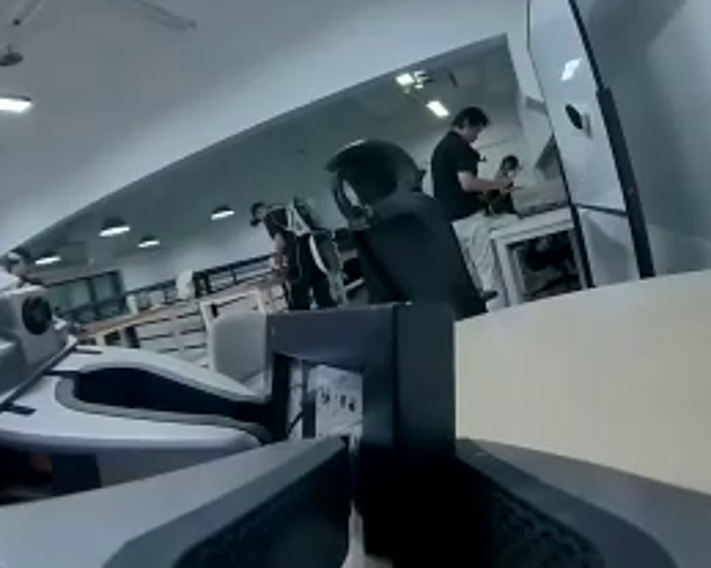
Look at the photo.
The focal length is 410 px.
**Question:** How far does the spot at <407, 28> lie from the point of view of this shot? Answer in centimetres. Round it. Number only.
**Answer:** 262

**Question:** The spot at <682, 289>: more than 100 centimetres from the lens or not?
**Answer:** Nope.

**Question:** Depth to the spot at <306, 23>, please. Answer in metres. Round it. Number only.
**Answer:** 2.85

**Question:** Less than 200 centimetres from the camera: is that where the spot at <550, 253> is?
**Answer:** Nope.

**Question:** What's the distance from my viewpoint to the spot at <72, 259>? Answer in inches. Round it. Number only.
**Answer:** 193

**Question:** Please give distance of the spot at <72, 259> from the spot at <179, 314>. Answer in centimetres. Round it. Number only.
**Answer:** 257

